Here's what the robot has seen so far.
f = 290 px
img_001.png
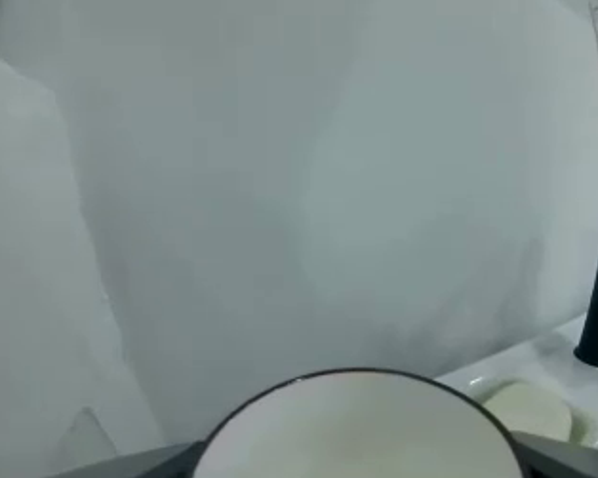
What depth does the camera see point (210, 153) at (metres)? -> Around 0.179 m
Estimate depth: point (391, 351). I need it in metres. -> Around 0.218 m
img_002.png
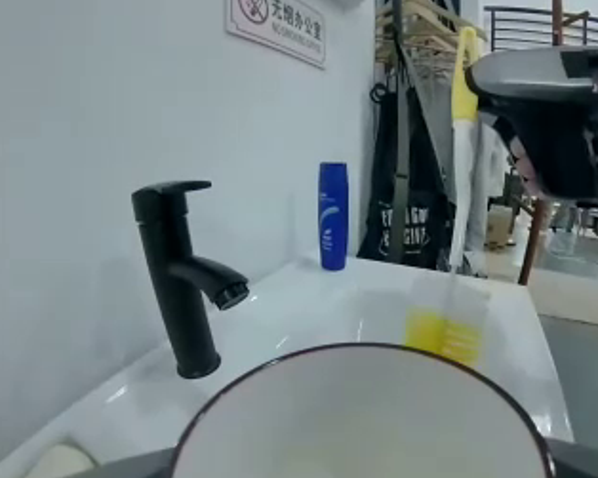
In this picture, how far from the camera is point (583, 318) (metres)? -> Around 1.290 m
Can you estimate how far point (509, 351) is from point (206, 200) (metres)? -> Around 0.417 m
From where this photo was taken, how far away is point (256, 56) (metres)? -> Around 0.420 m
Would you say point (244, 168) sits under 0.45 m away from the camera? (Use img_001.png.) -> Yes
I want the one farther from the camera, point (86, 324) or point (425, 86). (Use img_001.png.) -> Point (425, 86)
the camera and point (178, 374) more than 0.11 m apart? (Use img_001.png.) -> Yes
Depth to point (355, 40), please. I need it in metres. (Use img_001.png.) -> Around 0.191 m
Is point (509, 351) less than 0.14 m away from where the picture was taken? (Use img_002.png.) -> No
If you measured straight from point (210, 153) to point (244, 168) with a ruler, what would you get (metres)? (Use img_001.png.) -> Around 0.023 m
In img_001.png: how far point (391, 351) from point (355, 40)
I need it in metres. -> Around 0.244 m
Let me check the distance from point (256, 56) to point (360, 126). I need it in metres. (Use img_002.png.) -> Around 0.324 m
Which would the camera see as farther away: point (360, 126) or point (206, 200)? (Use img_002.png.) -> Point (360, 126)
